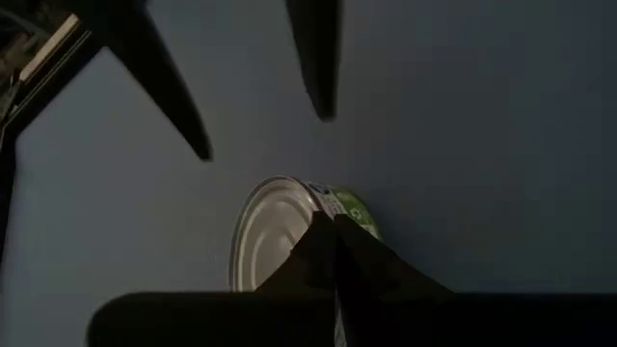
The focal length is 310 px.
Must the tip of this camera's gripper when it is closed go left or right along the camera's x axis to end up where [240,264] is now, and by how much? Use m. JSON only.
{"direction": "left", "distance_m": 0.043}

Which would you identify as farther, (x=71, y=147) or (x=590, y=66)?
(x=71, y=147)

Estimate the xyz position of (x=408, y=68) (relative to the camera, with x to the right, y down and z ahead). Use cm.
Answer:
(5.8, -6.4, 18.5)

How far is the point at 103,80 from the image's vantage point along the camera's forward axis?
15.34 inches

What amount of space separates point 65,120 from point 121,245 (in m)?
0.253

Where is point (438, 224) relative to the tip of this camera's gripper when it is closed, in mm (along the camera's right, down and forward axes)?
(52, 4, 43)

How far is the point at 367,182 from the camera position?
0.177 meters

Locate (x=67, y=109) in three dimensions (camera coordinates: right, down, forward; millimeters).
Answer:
(-331, -91, 419)

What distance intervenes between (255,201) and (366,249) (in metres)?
0.080

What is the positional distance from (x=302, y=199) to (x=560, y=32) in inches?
5.92

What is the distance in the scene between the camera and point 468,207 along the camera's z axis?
148 millimetres

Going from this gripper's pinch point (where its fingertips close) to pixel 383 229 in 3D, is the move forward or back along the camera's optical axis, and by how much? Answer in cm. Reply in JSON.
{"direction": "forward", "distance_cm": 5.5}

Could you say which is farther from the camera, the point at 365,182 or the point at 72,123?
the point at 72,123

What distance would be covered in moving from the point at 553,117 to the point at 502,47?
0.152 ft

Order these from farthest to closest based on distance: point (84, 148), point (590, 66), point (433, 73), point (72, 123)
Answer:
point (72, 123) → point (84, 148) → point (433, 73) → point (590, 66)

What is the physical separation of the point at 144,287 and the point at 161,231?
1.73 inches

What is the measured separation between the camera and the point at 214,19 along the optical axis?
12.03 inches

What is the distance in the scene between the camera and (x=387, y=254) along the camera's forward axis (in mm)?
75

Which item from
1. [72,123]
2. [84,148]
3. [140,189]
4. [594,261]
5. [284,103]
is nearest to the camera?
[594,261]

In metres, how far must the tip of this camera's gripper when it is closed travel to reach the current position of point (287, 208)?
0.032

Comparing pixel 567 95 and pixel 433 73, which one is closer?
pixel 567 95

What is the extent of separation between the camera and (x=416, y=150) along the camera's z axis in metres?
0.168

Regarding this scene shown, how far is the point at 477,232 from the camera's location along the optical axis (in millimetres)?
143

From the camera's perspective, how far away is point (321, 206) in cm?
12.2

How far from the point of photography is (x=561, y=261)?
125 mm

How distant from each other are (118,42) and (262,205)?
8.4cm

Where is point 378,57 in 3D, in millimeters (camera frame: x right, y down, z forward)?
(43, -76, 198)
